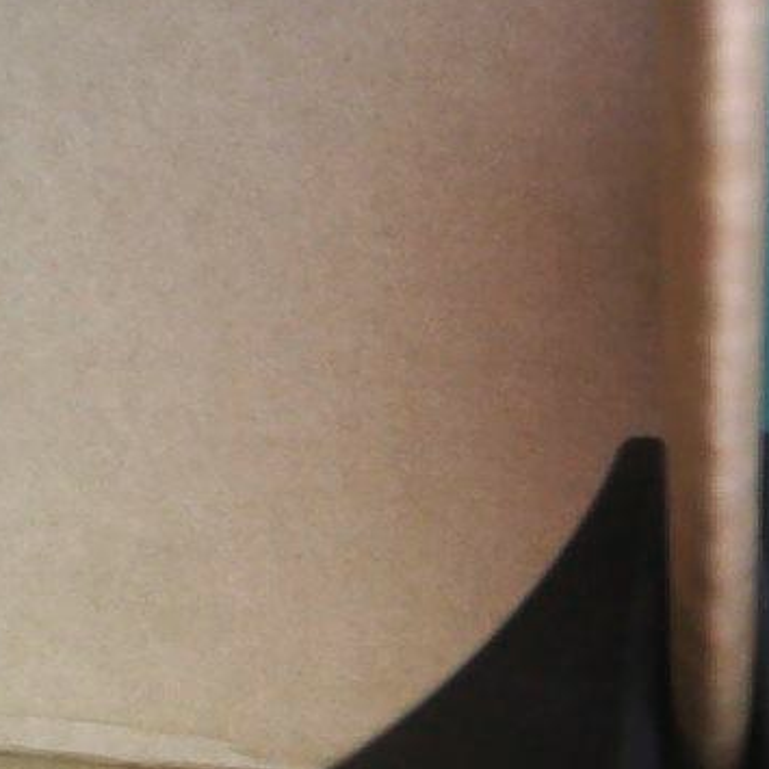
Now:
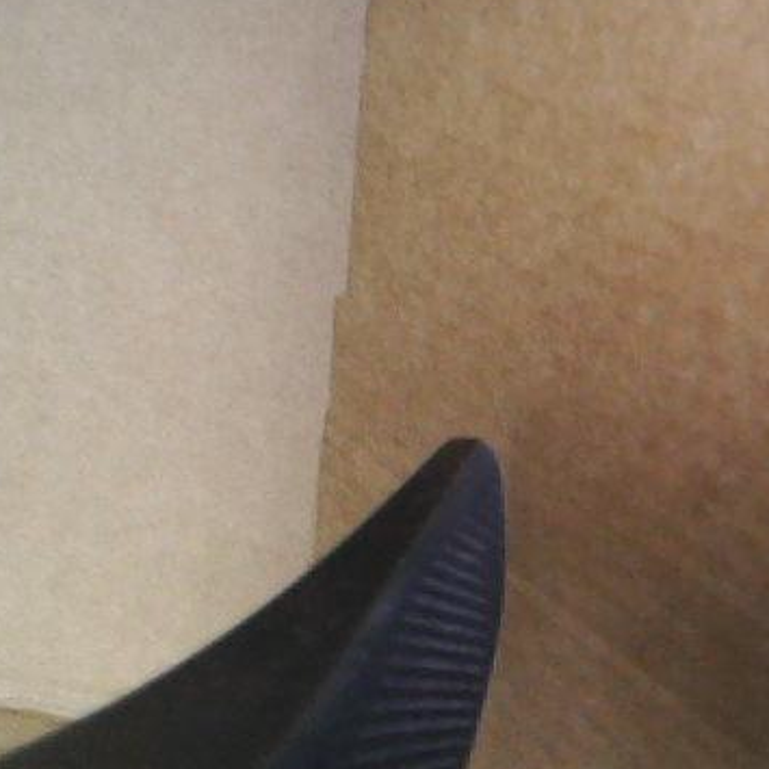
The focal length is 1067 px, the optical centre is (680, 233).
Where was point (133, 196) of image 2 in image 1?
out of view
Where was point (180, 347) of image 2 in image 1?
out of view
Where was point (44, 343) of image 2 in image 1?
out of view
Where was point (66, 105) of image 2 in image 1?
out of view
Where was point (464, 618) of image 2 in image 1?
on the gripper
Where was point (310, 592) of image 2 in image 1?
on the gripper
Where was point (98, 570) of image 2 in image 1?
out of view
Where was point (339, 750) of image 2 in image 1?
on the gripper
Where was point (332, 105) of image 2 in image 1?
out of view
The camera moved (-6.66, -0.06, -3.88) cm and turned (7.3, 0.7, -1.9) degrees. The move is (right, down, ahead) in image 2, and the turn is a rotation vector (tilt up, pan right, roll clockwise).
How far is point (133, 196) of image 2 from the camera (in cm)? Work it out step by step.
In image 1: out of view, so can't triangulate
Depth ≈ 22.1 cm
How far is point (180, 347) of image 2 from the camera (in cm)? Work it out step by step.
In image 1: out of view, so can't triangulate
Depth ≈ 22.6 cm
